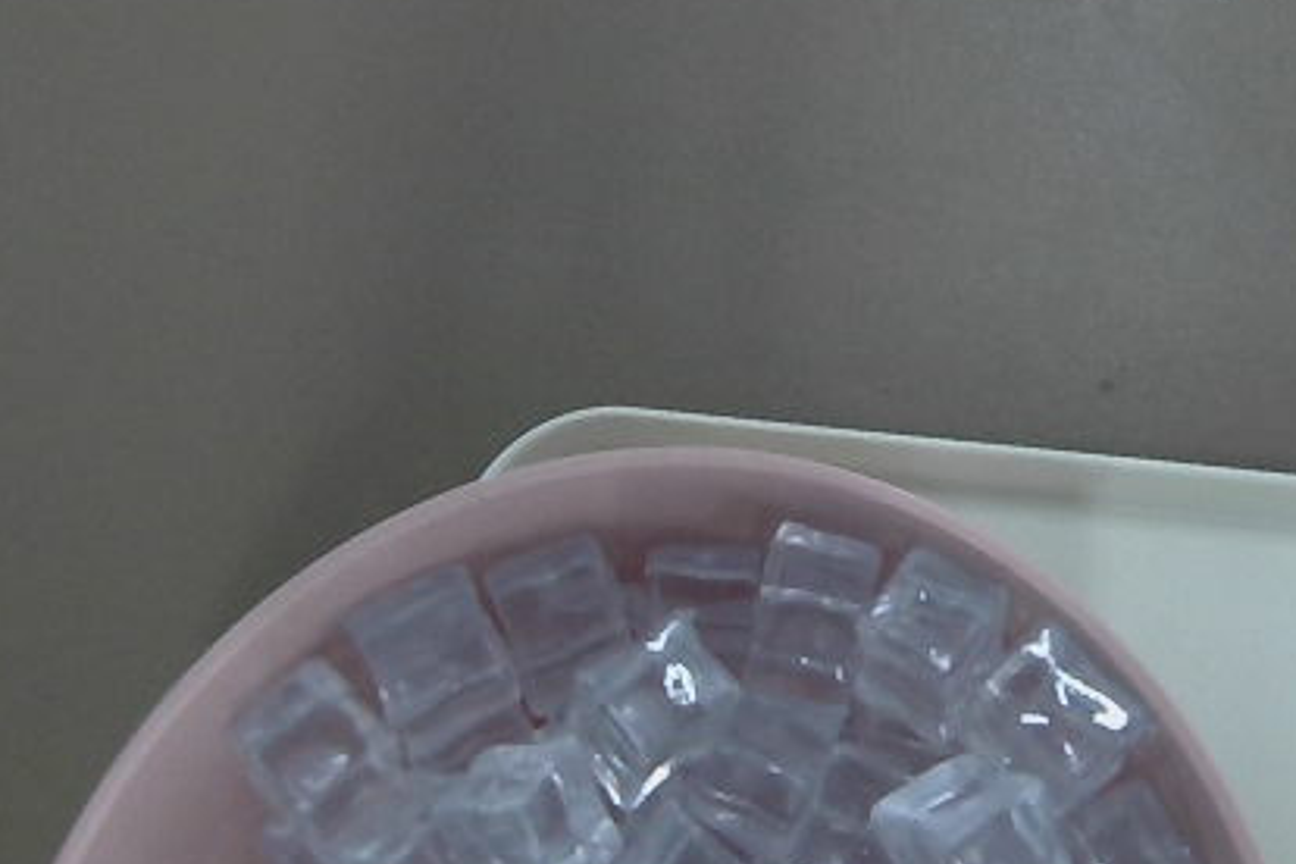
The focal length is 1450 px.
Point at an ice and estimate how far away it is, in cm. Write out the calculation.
Location: (1047, 712)
Endpoints: (997, 668), (1107, 779)
Size in the image = √((1107 - 997)² + (779 - 668)²) = 156 px
Physical size ≈ 2.5 cm
Distance from the camera = focal length · physical size / size in the image = 1450 · 2.5 / 156 = 23.2 cm
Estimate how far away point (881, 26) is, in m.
0.398
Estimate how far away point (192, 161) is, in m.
0.382
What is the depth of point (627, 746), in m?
0.254
